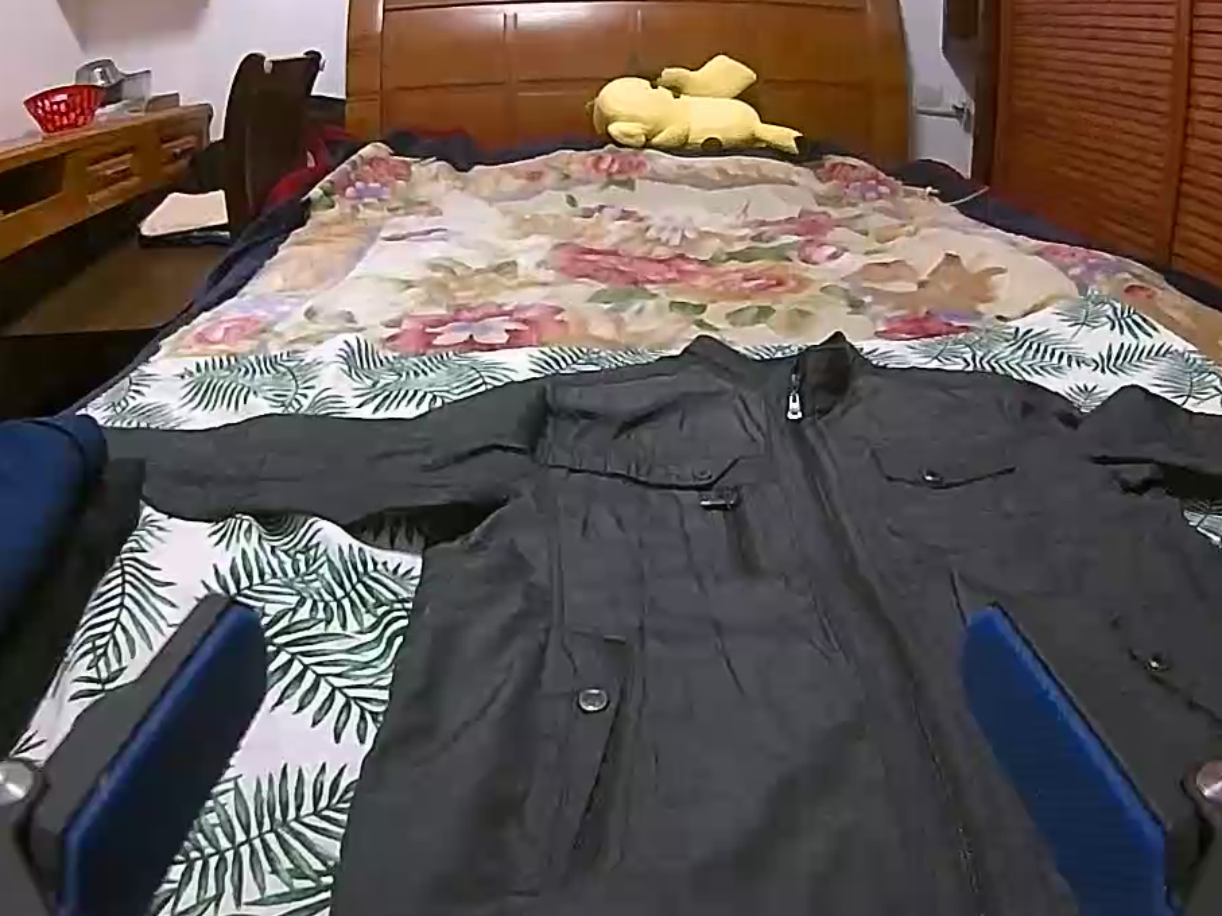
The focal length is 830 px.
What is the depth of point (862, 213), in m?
1.587
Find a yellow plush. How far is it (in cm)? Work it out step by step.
Pixel: (643, 116)
Opposite edges: (592, 107), (795, 132)
Size in the image = √((795 - 592)² + (132 - 107)²) = 205 px
Actual size ≈ 48.2 cm
Depth = focal length · actual size / size in the image = 830 · 48.2 / 205 = 195.2 cm
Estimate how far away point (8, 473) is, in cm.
40.7
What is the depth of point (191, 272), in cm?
146.7
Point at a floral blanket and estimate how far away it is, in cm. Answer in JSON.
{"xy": [426, 287], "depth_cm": 112.7}
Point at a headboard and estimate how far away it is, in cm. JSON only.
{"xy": [501, 55], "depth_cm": 200.7}
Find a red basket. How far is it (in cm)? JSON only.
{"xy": [59, 111], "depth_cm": 162.3}
